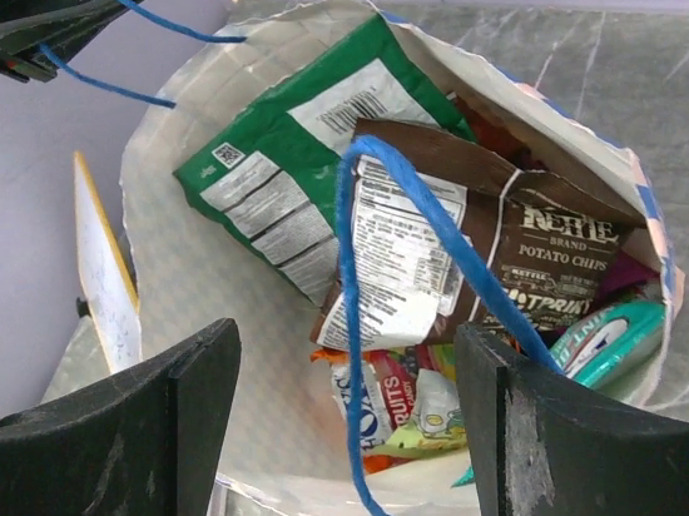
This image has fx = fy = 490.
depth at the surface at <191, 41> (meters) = 0.76
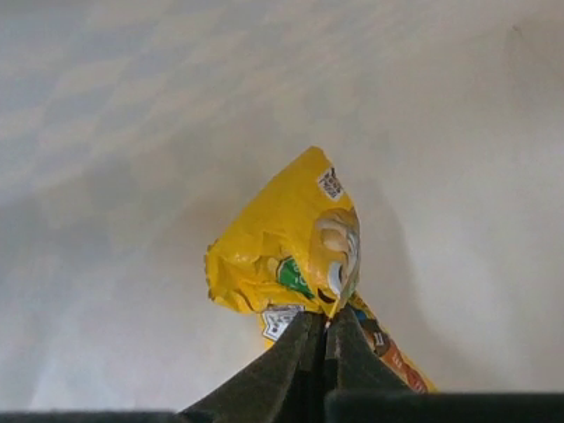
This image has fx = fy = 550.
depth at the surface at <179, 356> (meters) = 0.23
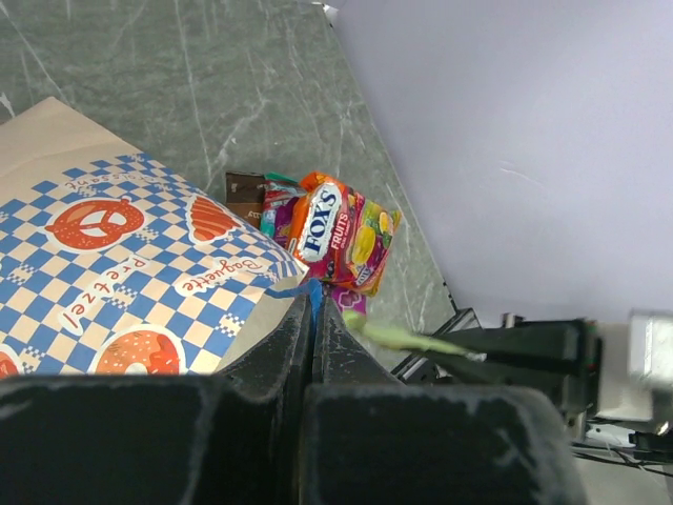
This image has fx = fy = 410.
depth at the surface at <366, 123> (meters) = 0.84
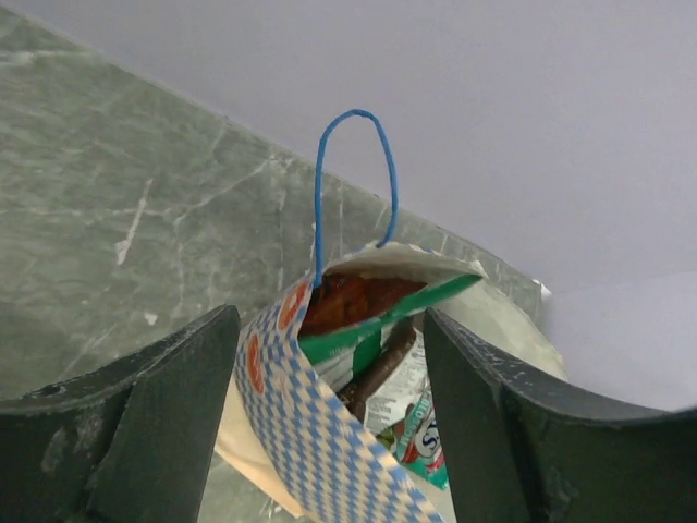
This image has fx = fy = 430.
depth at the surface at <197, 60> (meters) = 0.48
